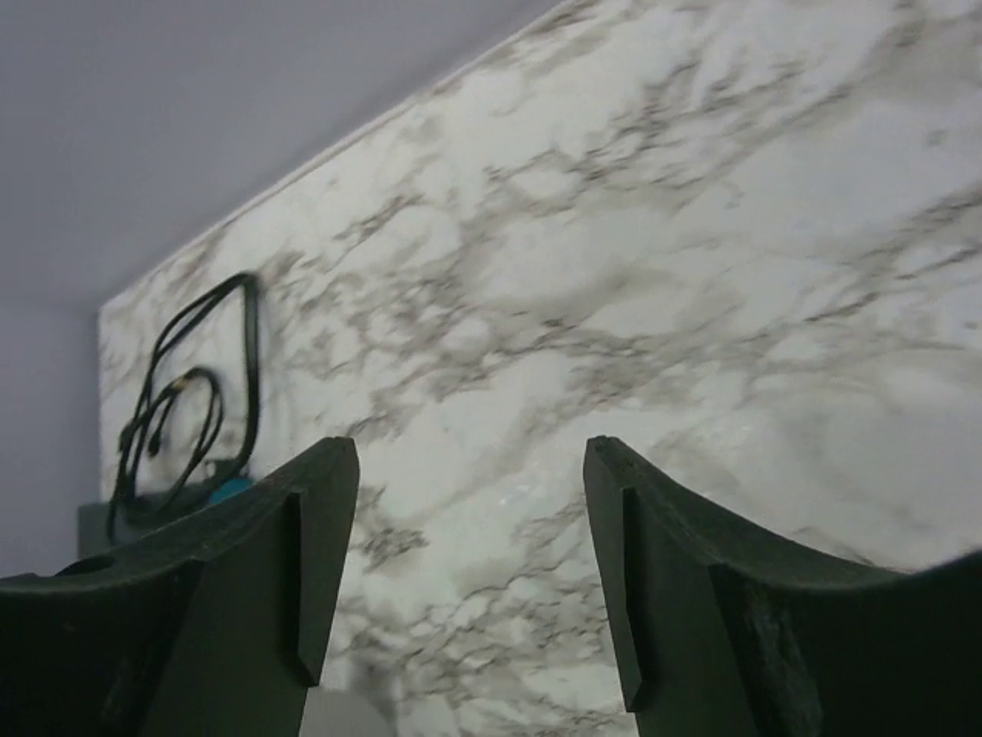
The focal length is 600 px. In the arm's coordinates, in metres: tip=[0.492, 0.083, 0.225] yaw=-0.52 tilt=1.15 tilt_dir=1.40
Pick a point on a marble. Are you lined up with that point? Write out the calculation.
Marble: pixel (680, 226)
Where the gripper would land, going straight down: (722, 457)
Gap right in the image ~ -0.013 m
Gap up in the image ~ 0.127 m
Image right, in the arm's axes = (cos(yaw), sin(yaw)) = (cos(-0.52), sin(-0.52)) = (0.868, -0.497)
Image up, in the arm's axes = (-sin(yaw), cos(yaw)) = (0.497, 0.868)
Move = gap right * image right + gap up * image up = -0.013 * (0.868, -0.497) + 0.127 * (0.497, 0.868) = (0.052, 0.117) m
Goal = tip + move = (0.492, 0.083) + (0.052, 0.117) = (0.544, 0.200) m
Length of the move = sqrt(0.052**2 + 0.117**2) = 0.128 m
Lined up (within 0.02 m)? 0.128 >= 0.02, so no
